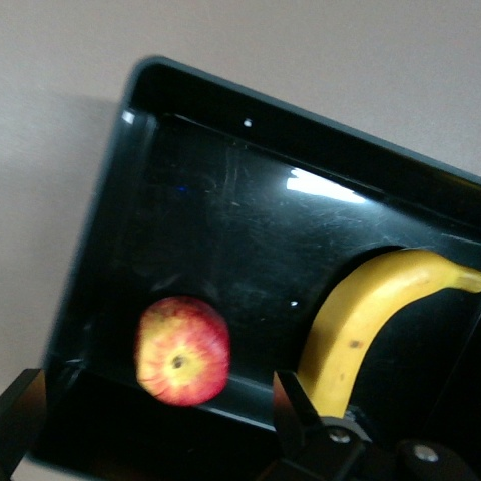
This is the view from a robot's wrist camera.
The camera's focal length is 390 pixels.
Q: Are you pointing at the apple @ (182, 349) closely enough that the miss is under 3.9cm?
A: Yes.
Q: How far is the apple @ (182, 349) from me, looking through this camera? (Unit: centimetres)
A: 25.5
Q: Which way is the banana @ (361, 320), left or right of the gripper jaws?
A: right
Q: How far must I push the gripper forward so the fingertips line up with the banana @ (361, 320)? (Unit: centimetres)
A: 11.2
